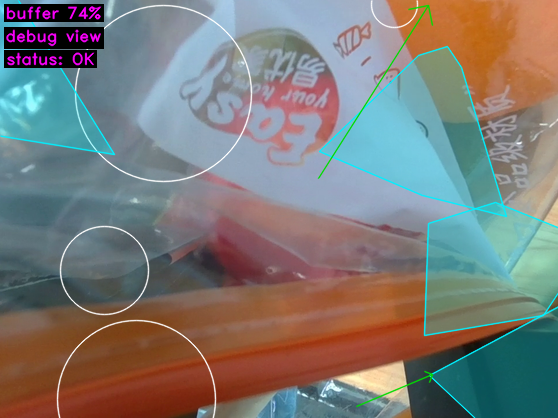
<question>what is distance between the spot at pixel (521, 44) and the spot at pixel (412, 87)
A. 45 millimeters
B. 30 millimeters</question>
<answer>A.</answer>
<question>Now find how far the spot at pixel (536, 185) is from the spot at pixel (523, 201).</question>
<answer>10 millimeters</answer>
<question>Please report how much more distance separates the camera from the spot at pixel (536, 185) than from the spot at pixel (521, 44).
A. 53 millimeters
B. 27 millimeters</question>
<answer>B.</answer>
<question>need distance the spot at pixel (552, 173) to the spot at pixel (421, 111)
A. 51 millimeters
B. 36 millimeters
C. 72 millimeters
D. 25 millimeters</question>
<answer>C.</answer>
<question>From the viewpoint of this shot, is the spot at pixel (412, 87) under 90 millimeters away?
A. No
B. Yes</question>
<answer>A.</answer>
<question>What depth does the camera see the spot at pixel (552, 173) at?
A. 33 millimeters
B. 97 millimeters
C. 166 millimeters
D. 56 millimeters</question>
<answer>C.</answer>
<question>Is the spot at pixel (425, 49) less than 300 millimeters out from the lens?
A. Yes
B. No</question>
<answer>A.</answer>
